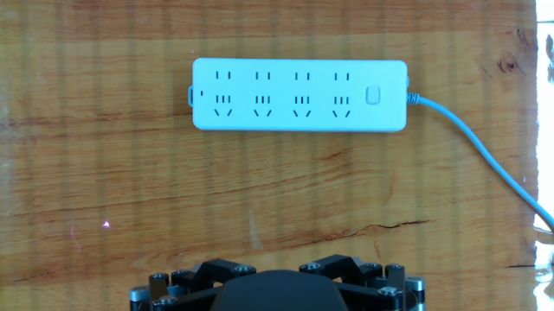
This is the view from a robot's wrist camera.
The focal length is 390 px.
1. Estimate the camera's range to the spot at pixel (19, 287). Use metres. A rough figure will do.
Close to 0.43 m.
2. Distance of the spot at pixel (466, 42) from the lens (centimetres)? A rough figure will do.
About 44 cm from the camera.
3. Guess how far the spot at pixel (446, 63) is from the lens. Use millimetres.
Maybe 440 mm.
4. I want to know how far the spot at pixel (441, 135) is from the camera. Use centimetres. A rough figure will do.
I'd say 44 cm.
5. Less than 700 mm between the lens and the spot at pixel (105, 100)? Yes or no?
Yes
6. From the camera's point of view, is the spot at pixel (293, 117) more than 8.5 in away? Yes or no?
Yes
